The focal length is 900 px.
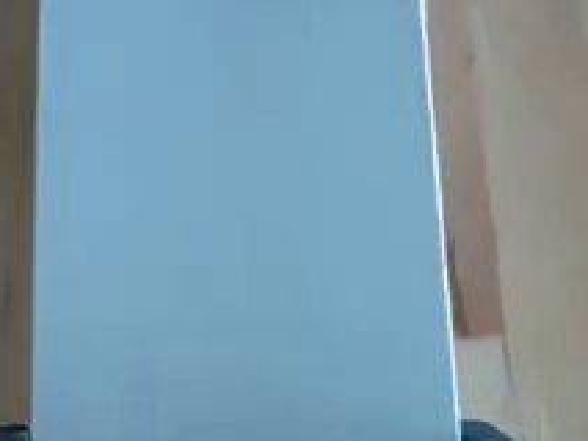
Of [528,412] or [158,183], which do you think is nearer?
[158,183]

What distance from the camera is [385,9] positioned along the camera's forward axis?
11.6cm

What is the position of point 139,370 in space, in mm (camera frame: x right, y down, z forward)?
(-18, 17, 99)

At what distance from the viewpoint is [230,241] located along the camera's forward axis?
10.5 cm

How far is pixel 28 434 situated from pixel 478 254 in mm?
104

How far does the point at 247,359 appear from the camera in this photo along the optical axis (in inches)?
3.97

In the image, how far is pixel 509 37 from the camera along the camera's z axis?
0.616 feet

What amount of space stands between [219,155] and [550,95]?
0.099 m

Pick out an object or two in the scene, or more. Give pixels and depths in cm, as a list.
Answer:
- cover strip [238, 238]: 10.5 cm

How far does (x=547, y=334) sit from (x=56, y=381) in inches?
4.17

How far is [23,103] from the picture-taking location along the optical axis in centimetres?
17.1

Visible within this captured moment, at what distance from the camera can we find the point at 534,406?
17.0 cm

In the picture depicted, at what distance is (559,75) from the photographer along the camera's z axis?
0.614 feet

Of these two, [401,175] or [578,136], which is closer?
[401,175]

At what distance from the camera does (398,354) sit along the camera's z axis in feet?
0.338

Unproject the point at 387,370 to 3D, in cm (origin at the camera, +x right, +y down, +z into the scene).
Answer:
(1.0, 1.7, 10.2)

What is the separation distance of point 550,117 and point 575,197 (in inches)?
0.65
